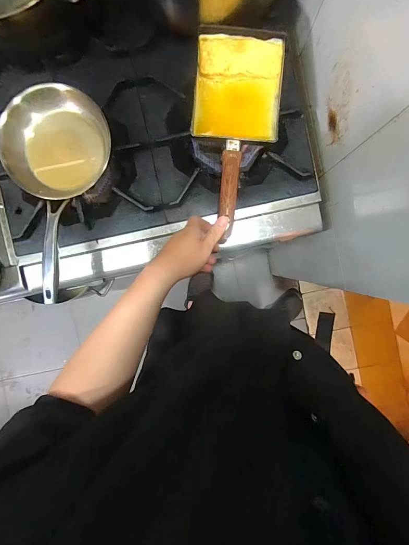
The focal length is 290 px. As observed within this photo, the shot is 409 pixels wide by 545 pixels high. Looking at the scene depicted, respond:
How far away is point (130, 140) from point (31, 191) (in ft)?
0.68

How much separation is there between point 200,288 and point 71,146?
3.063ft

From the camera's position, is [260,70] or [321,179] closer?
[260,70]

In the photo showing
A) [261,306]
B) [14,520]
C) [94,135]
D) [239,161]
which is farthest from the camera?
[261,306]

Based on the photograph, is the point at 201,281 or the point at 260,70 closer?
the point at 260,70

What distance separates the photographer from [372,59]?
15.08 inches

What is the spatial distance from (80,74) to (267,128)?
15.64 inches

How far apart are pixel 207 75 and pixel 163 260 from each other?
36.1 cm

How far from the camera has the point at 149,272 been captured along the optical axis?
406 millimetres

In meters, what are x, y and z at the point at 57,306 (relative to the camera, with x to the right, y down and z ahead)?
(-0.799, 0.184, 1.644)

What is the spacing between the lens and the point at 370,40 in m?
0.38

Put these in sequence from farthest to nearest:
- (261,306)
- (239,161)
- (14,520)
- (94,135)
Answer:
(261,306)
(94,135)
(239,161)
(14,520)

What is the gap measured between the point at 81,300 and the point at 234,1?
5.065 feet

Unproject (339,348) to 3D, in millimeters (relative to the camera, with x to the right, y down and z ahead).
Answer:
(690, 387, 1477)

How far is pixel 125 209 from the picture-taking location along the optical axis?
59.4 centimetres

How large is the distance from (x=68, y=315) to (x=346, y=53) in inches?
65.77

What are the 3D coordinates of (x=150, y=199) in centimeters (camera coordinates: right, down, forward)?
(-10.6, -14.4, 58.2)

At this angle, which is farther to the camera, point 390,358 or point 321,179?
point 390,358

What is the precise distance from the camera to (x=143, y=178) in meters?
0.59

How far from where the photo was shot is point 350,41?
416 millimetres

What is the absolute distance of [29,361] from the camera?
159.7cm

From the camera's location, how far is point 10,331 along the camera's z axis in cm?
157.1

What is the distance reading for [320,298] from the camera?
1460 millimetres
